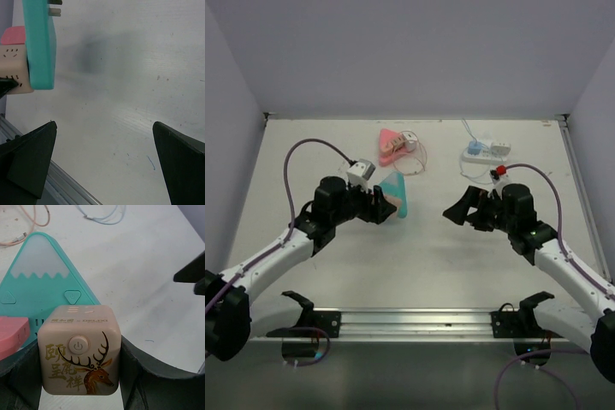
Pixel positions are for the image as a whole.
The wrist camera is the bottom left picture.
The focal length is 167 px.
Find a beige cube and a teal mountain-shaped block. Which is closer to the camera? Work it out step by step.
Beige cube: pixel (77, 348), depth ≈ 10.7 cm
Teal mountain-shaped block: pixel (39, 286), depth ≈ 16.4 cm
Depths: 10.7 < 16.4
Closer: beige cube
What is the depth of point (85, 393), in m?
0.114
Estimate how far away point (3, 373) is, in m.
0.070
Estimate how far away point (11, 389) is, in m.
0.075
